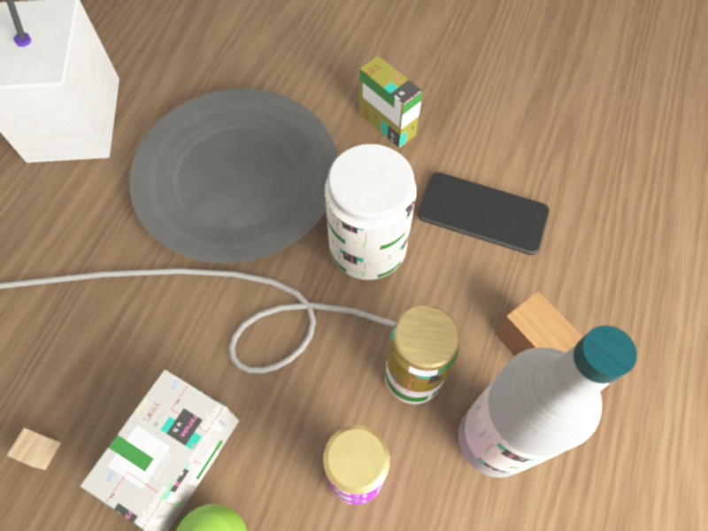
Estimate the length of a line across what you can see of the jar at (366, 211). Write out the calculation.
True size ≈ 8.3 cm
Opposite edges: (327, 211), (411, 211)
Size in the image = 411 - 327 = 84 px
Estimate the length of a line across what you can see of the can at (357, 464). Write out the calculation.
True size ≈ 5.1 cm
Opposite edges: (325, 450), (384, 477)
Size in the image = √((384 - 325)² + (477 - 450)²) = 65 px
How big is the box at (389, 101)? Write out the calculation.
True size ≈ 9.0 cm
Opposite edges: (359, 76), (416, 124)
Size in the image = √((416 - 359)² + (124 - 76)²) = 75 px
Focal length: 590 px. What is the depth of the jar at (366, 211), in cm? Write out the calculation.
Distance from the camera = focal length × true size / size in the image = 590 × 8.3 / 84 = 58.3 cm
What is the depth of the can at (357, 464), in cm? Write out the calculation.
Distance from the camera = focal length × true size / size in the image = 590 × 5.1 / 65 = 46.3 cm
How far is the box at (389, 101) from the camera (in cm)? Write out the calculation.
Distance from the camera = focal length × true size / size in the image = 590 × 9.0 / 75 = 70.8 cm
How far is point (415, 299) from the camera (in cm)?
67.2
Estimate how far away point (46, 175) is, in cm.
74.4
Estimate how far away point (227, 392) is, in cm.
62.7
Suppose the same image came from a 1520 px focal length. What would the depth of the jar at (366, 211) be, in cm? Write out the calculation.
Distance from the camera = focal length × true size / size in the image = 1520 × 8.3 / 84 = 150.2 cm
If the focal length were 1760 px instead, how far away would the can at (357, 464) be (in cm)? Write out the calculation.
Distance from the camera = focal length × true size / size in the image = 1760 × 5.1 / 65 = 138.1 cm
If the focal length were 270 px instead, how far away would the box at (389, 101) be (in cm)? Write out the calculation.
Distance from the camera = focal length × true size / size in the image = 270 × 9.0 / 75 = 32.4 cm
